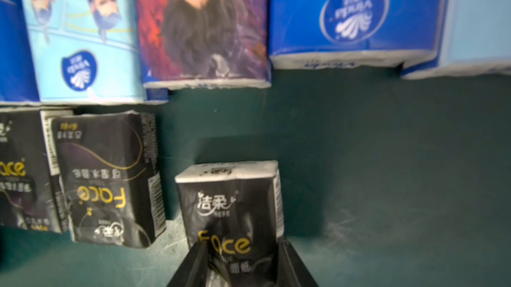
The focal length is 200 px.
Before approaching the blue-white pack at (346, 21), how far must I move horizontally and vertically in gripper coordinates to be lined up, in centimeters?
right: 4 centimeters, up: 9 centimeters
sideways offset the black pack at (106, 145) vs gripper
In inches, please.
left: 2 inches
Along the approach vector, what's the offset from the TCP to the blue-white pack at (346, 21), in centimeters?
around 1 centimeter
